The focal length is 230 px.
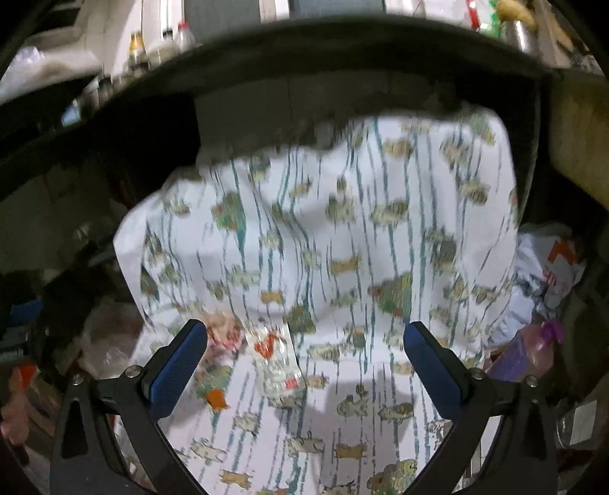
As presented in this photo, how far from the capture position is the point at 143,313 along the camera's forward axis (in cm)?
40.4

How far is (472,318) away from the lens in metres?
0.253

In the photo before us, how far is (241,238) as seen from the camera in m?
0.369

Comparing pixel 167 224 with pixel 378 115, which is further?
pixel 167 224

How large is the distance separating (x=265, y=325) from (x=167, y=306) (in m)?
0.206

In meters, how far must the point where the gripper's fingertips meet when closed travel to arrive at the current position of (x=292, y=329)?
0.254

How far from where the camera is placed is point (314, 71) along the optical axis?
16.80 inches

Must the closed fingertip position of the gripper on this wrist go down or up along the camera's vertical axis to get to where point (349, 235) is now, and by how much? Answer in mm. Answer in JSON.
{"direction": "up", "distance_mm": 57}

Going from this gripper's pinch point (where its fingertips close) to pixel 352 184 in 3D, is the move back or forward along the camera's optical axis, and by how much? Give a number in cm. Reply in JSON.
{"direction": "forward", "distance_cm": 11.1}

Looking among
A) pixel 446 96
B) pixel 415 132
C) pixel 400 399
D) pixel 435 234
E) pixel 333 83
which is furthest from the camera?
pixel 333 83

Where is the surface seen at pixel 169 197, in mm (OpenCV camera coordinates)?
(-253, -108, 381)

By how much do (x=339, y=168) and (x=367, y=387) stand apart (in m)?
0.306

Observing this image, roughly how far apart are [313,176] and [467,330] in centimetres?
29.8

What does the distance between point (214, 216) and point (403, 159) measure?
0.312 m

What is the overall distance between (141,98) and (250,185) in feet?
0.962

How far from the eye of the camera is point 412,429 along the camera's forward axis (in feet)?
0.749

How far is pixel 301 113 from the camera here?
0.515 metres

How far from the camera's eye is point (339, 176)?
252mm

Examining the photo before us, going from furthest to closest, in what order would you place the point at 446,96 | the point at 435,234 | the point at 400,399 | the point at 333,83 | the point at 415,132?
the point at 333,83 → the point at 446,96 → the point at 400,399 → the point at 435,234 → the point at 415,132

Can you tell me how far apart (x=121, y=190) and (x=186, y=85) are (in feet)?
1.496

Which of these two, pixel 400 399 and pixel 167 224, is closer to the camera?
pixel 400 399

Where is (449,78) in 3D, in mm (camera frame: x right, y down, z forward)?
(358, -430, 363)

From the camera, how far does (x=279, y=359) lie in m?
0.336

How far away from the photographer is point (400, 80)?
1.349ft

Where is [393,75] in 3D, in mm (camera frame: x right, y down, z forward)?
(215, -427, 408)

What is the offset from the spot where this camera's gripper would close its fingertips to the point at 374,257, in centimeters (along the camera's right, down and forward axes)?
(8.4, -3.2, 14.3)

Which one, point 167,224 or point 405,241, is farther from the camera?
point 167,224
